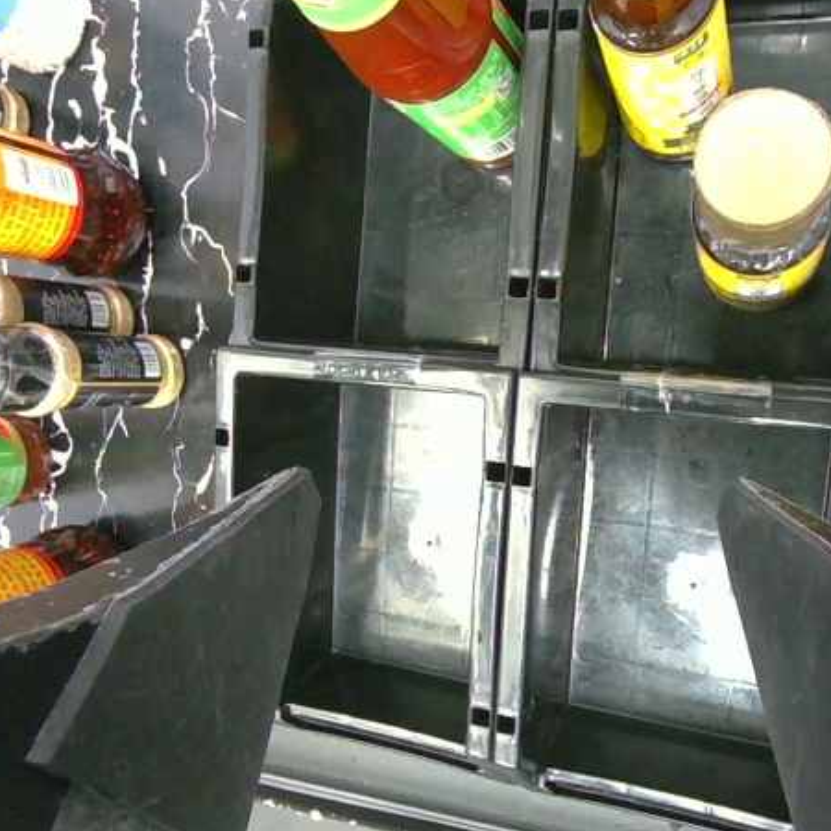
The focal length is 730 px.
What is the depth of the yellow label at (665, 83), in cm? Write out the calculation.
Real size ≈ 3.9 cm
Edges: (618, 96), (730, 67)
Size in pixels = √((730 − 618)² + (96 − 67)²) = 116 px
Depth = focal length × real size / size in pixels = 730 × 3.9 / 116 = 24.5 cm
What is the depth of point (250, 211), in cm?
27.5
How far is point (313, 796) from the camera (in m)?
0.38
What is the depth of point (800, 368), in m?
0.29
